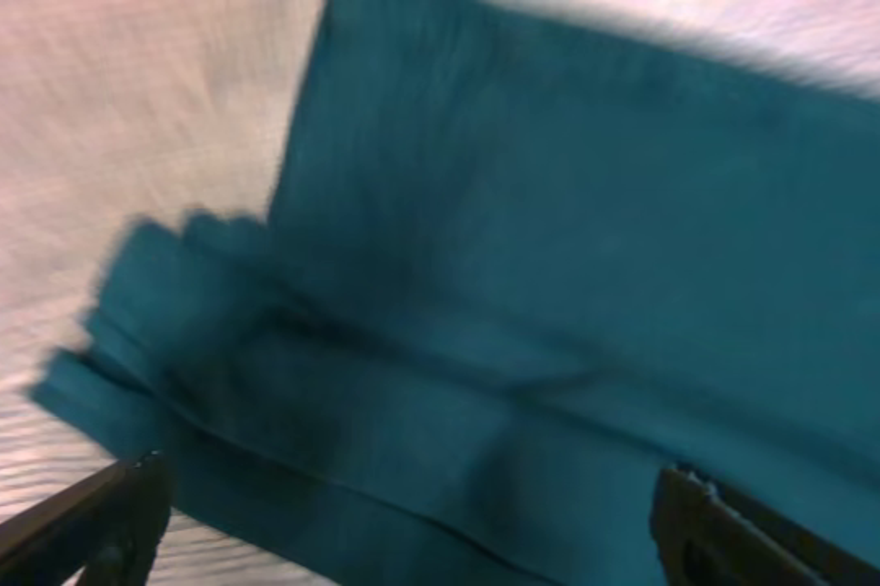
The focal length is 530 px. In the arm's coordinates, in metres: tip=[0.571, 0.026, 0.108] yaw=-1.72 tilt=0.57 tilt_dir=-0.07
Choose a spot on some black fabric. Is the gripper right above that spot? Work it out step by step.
Black fabric: at (577, 284)
Going straight down, the gripper lands at: (424, 415)
Gap right in the image ~ 0.059 m
Gap up in the image ~ 0.051 m
Image right, in the arm's axes = (cos(yaw), sin(yaw)) = (cos(-1.72), sin(-1.72)) = (-0.149, -0.989)
Image up, in the arm's axes = (-sin(yaw), cos(yaw)) = (0.989, -0.149)
Move = gap right * image right + gap up * image up = 0.059 * (-0.149, -0.989) + 0.051 * (0.989, -0.149) = (0.042, -0.066) m
Goal = tip + move = (0.571, 0.026) + (0.042, -0.066) = (0.613, -0.040) m
Distance to move = sqrt(0.042**2 + (-0.066)**2) = 0.078 m
Lined up (within 0.02 m)? 0.078 >= 0.02, so no
